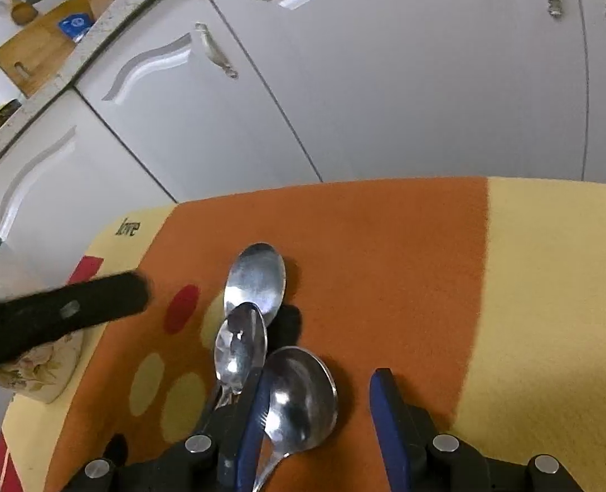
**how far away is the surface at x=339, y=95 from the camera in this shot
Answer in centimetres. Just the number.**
46.4

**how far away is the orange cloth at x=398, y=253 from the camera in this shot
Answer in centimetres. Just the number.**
15.9

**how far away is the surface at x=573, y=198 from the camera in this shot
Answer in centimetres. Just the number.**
13.1

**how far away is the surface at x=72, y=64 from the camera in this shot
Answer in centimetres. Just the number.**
52.6

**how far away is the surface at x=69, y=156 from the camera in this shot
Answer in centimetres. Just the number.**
63.3

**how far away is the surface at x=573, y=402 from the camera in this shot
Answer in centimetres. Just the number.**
8.2

